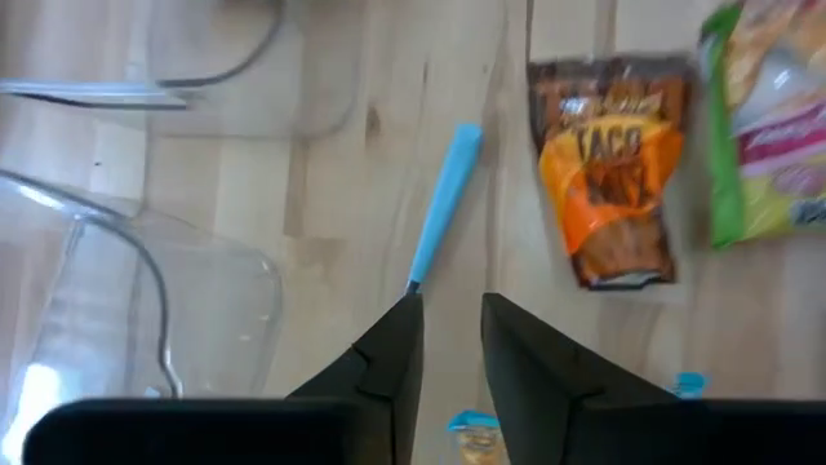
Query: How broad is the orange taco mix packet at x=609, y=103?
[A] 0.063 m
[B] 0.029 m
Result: A
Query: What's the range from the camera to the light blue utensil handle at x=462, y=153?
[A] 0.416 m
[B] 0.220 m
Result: B
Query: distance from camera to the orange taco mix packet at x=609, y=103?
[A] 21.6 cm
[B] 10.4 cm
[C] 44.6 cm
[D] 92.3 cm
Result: A
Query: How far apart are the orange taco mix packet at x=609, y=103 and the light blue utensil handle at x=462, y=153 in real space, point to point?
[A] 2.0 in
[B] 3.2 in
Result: B
